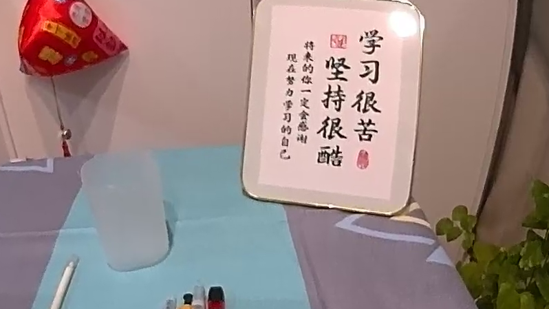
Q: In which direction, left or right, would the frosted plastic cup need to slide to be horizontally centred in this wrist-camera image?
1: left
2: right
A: 2
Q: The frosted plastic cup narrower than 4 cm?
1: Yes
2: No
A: 2
